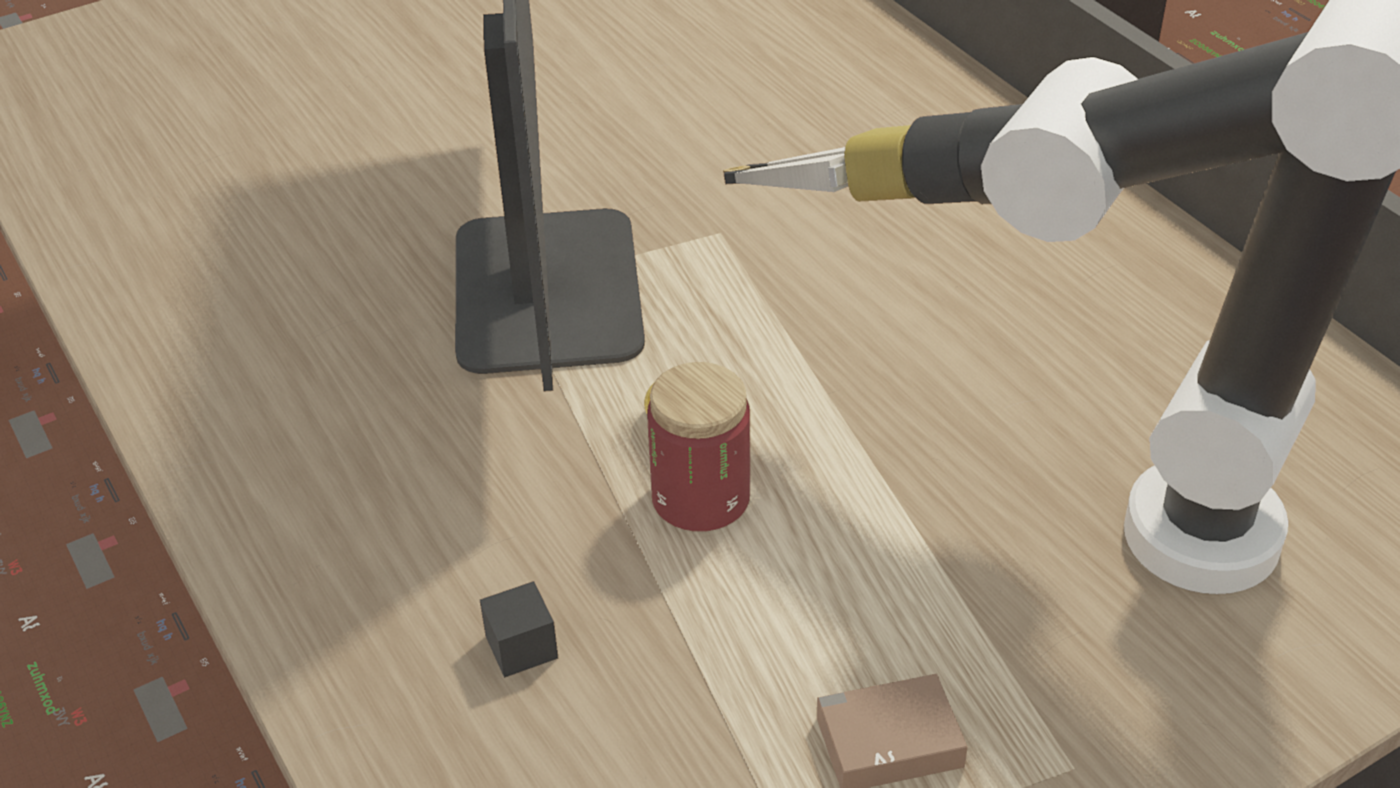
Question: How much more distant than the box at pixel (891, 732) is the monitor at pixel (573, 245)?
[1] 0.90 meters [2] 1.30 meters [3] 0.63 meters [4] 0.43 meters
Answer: 4

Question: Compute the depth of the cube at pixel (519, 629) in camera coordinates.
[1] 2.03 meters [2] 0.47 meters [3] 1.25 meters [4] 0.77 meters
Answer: 3

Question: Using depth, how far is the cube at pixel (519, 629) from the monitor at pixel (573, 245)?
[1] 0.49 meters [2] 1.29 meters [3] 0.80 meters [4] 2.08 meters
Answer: 1

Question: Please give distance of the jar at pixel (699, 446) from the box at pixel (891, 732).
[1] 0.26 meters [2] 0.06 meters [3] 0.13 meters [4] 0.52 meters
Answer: 1

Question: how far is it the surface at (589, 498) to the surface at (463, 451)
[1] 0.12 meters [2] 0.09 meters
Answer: 1

